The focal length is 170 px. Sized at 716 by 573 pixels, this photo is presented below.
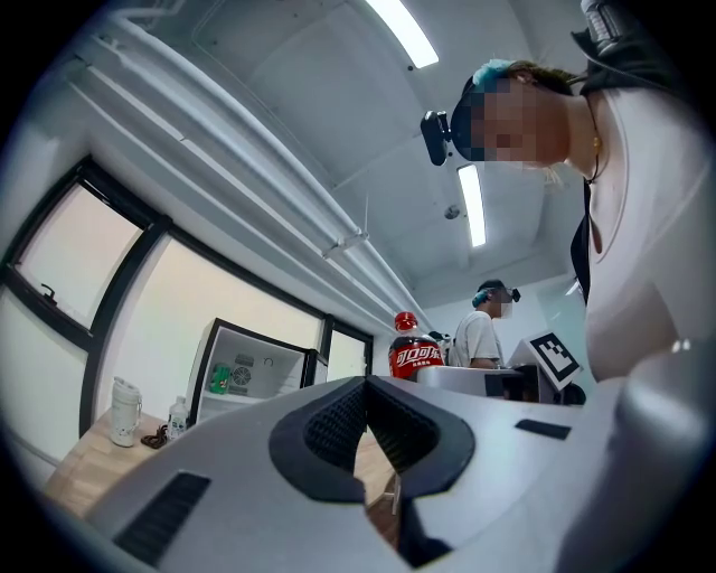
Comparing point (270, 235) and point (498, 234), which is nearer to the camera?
point (270, 235)

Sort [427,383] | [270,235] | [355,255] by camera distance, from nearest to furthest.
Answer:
[427,383]
[270,235]
[355,255]

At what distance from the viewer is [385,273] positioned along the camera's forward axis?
1502 mm

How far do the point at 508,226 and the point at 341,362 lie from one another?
3.422 m

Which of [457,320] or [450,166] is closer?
[450,166]

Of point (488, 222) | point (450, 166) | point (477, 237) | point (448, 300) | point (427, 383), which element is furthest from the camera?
point (448, 300)

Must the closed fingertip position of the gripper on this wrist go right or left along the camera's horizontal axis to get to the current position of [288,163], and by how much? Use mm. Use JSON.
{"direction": "left", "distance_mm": 384}

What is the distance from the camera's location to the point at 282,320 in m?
1.452

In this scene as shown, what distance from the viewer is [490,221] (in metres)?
2.285

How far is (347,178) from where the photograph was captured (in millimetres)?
1825

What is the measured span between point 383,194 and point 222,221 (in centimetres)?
193.1

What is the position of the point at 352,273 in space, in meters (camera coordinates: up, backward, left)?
(0.133, -1.540, 0.064)

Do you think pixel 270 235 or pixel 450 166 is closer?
pixel 270 235

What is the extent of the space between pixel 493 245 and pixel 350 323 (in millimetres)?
3026

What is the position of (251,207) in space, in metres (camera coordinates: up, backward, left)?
(0.557, -0.984, 0.751)

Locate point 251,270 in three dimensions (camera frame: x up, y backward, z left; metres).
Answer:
(0.143, -1.218, 0.875)

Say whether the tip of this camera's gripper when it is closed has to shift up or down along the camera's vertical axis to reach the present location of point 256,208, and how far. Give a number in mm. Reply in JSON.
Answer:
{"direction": "up", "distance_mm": 602}

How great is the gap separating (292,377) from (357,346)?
1.584 m

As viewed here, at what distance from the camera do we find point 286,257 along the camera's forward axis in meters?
1.265

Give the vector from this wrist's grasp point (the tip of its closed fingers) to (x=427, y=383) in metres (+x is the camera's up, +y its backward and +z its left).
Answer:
(-0.024, -0.010, -0.047)

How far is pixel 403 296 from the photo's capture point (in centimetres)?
184.0

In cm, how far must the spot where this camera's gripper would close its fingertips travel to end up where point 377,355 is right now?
238.5

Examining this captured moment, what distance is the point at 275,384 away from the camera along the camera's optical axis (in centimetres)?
72.5

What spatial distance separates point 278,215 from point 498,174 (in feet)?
8.930

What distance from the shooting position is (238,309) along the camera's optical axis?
3.733 ft

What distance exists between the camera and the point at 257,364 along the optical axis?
0.708 meters

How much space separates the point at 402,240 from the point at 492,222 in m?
1.602
